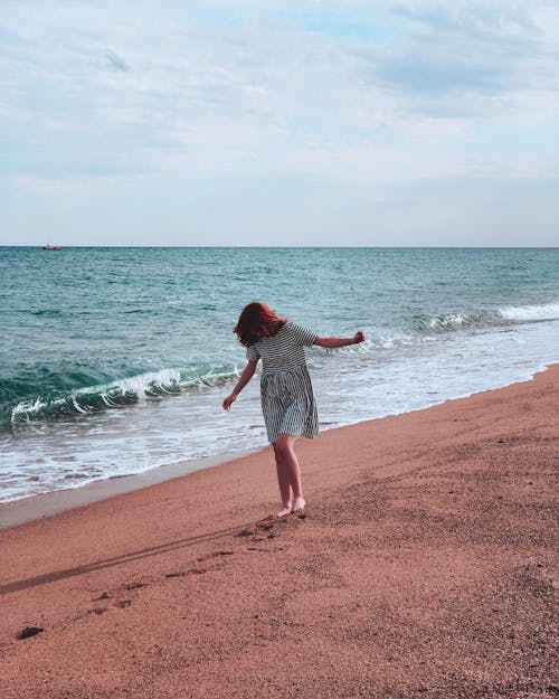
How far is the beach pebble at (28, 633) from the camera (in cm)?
378.9
